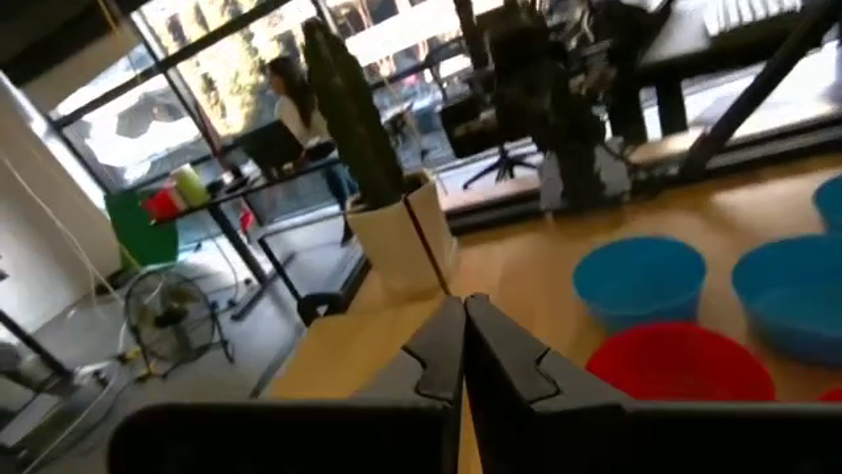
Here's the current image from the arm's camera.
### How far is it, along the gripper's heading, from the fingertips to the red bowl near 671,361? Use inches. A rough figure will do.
7 inches ahead.

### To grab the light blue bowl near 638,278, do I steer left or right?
Right, as far as I can tell.

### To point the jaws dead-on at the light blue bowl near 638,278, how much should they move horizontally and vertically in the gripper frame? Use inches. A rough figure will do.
Move 8 inches right and 5 inches down.

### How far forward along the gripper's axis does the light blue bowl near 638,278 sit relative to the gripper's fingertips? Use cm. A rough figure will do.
31 centimeters ahead.

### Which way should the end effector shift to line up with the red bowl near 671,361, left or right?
Right, no doubt.

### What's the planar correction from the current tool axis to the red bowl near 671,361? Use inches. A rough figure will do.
You'd move 7 inches right and 6 inches down.

